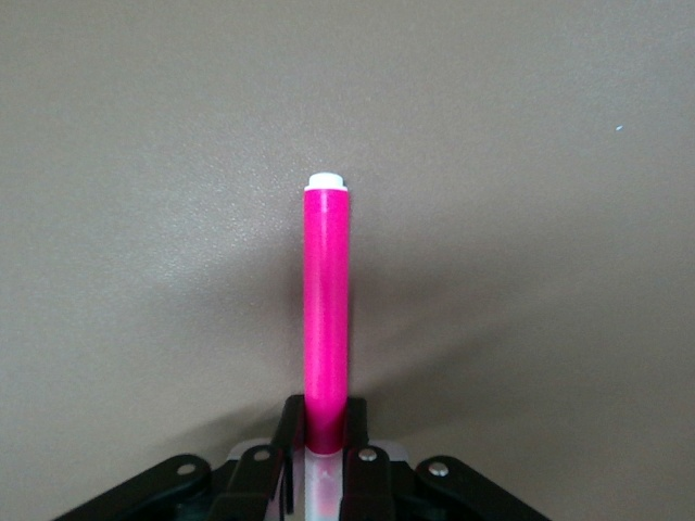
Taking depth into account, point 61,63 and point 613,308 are 208 millimetres apart.
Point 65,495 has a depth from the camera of 147 millimetres.
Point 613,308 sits 153 millimetres from the camera.
